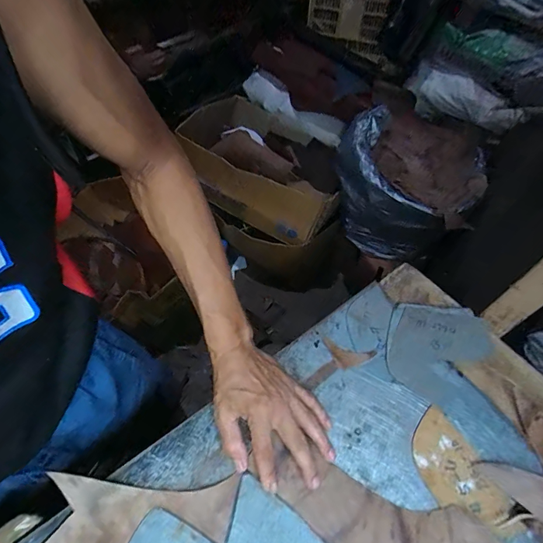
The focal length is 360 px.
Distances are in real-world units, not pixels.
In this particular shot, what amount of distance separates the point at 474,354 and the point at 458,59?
42.79 inches

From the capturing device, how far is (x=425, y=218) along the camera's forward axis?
3.564 ft

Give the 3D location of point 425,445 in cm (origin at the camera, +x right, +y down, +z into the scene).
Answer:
(17.3, 19.5, 40.0)

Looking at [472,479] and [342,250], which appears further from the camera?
[342,250]

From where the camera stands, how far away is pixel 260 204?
1.369m

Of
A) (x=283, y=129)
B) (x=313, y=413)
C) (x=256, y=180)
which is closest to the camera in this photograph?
(x=313, y=413)

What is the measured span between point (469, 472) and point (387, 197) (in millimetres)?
865

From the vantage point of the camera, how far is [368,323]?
47.4 cm

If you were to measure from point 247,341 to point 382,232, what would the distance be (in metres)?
0.935

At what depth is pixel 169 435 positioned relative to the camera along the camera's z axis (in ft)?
1.267

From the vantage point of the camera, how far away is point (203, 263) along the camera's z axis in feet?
1.262

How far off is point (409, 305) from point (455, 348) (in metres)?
0.077

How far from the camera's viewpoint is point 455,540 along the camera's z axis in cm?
34.8

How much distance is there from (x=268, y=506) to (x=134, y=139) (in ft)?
1.219

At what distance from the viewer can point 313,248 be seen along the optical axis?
55.36 inches

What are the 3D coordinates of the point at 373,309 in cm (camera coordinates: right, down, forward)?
(13.9, 5.1, 48.5)

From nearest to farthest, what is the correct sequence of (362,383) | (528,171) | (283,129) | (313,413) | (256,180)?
(313,413) < (362,383) < (528,171) < (256,180) < (283,129)

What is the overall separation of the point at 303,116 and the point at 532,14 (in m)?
0.784

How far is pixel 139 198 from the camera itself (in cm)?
38.1

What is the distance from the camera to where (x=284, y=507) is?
35.7 centimetres

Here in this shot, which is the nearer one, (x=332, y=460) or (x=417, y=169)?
(x=332, y=460)

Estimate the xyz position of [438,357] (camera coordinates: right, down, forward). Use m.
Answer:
(0.212, 0.109, 0.452)
